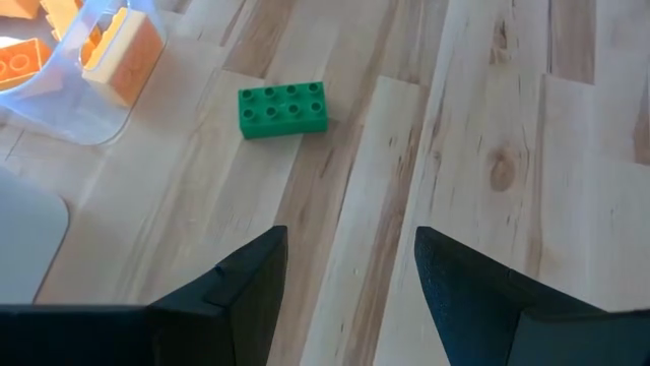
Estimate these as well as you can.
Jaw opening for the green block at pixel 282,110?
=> about 3.7 centimeters
